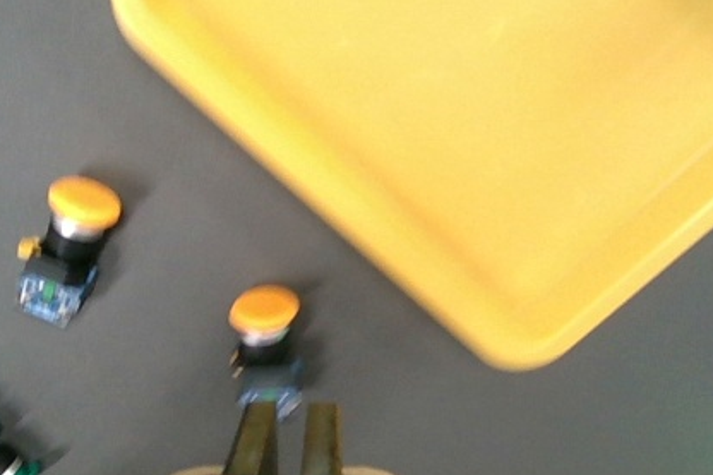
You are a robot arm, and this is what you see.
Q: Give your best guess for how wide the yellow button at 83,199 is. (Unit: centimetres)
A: 3.9 cm
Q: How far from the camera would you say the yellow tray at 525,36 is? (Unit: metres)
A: 0.363 m
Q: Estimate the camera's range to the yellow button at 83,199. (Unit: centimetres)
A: 36.2 cm
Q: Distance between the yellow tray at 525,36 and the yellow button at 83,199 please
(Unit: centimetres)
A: 25.8 cm
